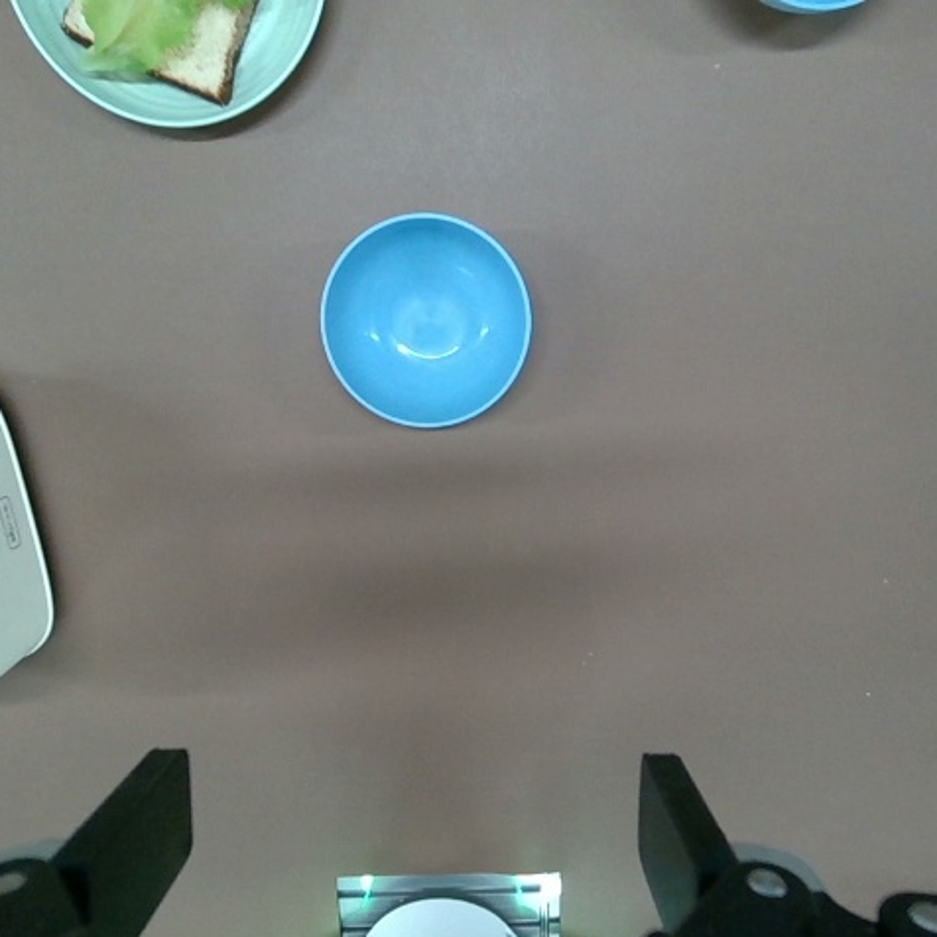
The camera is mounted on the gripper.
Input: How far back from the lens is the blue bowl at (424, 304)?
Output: 525 millimetres.
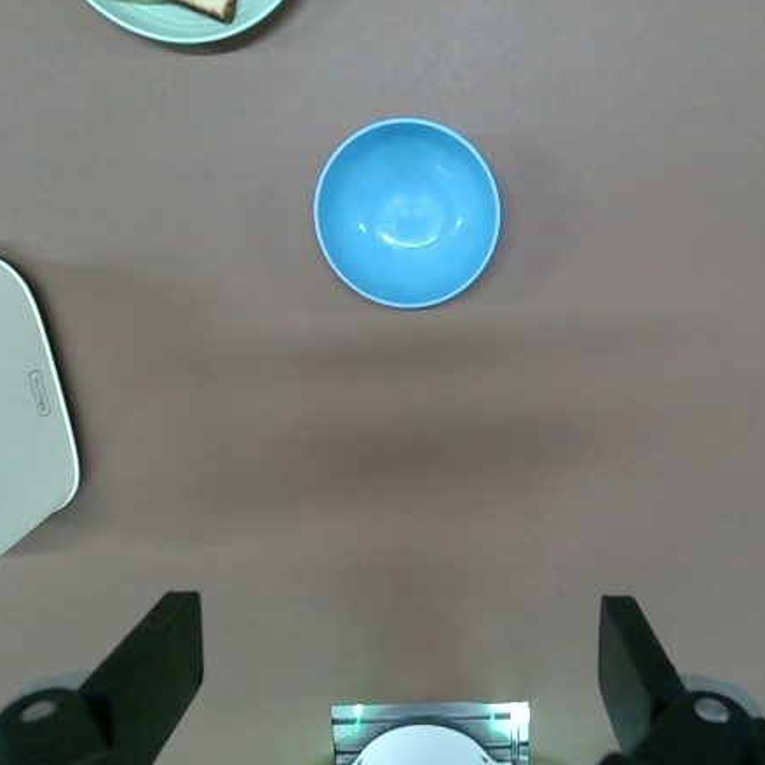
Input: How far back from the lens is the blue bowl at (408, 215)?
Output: 529 millimetres.
